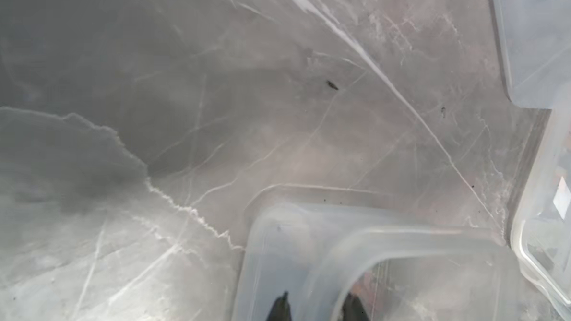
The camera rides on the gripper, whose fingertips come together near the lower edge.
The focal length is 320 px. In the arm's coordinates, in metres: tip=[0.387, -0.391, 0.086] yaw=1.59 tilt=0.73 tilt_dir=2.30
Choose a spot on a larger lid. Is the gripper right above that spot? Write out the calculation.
Larger lid: pixel (565, 208)
Spot straight below the gripper: (244, 245)
Gap right in the picture ≈ 0.347 m
Gap up in the picture ≈ -0.033 m, ignoring height (the point only appears above the landing spot because of the viewpoint)
Picture right, in the arm's axes = (cos(yaw), sin(yaw)) = (cos(1.59), sin(1.59)) = (-0.019, 1.000)
Picture up, in the arm's axes = (-sin(yaw), cos(yaw)) = (-1.000, -0.019)
Move = gap right × picture right + gap up × picture up = 0.347 × (-0.019, 1.000) + (-0.033) × (-1.000, -0.019) = (0.026, 0.348) m
Goal = tip + move = (0.387, -0.391) + (0.026, 0.348) = (0.413, -0.043) m
Length of the move = √(0.026² + 0.348²) = 0.349 m
Lined up (within 0.02 m)? 0.349 ≥ 0.02, so no
